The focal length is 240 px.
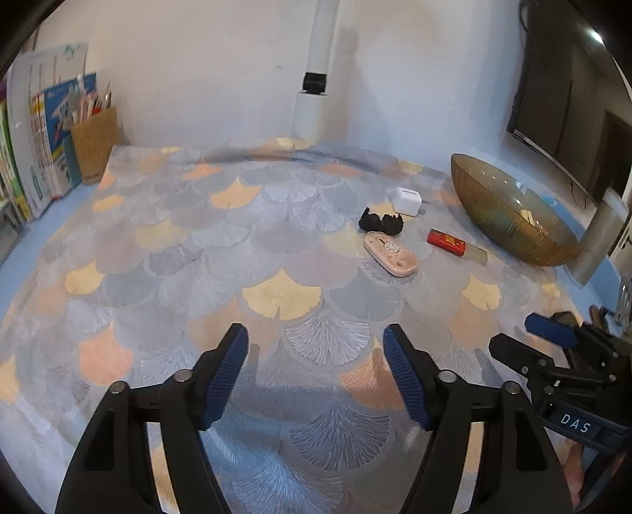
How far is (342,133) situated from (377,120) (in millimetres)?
67

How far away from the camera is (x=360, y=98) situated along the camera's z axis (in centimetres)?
33.1

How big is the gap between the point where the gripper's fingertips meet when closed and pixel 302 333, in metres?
0.023

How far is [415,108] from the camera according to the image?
34.0 centimetres

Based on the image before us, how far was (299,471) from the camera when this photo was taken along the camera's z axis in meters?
0.089

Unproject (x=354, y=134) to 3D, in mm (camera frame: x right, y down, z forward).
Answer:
(73, -226, 376)

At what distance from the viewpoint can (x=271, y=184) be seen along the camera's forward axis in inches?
10.06

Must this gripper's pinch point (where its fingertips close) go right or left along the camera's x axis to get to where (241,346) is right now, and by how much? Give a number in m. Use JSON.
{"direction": "left", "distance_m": 0.033}

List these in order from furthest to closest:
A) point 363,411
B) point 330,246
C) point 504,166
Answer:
point 504,166 → point 330,246 → point 363,411

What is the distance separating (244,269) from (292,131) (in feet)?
0.742

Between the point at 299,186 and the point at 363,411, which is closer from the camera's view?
the point at 363,411

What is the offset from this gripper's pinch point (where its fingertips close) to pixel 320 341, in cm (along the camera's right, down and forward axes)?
(0.5, 1.4, 1.8)

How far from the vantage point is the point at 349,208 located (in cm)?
26.2

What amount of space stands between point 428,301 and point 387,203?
0.504 ft

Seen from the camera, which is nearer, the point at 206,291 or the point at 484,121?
the point at 206,291

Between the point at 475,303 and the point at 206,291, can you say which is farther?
the point at 475,303

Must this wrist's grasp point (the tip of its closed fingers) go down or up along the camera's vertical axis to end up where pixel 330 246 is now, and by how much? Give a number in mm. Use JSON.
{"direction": "up", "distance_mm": 51}

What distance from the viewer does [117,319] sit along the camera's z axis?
0.129 meters

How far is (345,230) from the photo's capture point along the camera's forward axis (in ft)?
0.779

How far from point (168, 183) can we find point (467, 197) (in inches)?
15.47

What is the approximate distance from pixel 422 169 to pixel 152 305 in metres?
0.414

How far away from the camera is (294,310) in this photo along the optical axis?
163 mm

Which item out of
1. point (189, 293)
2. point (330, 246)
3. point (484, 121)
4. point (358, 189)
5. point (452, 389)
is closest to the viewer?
point (452, 389)

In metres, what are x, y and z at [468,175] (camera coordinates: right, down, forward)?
(0.191, -0.109, 0.239)

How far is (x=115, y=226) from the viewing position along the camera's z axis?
19.9 cm

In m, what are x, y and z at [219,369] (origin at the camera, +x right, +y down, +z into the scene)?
(-0.035, 0.039, 0.080)

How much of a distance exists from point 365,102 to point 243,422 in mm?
441
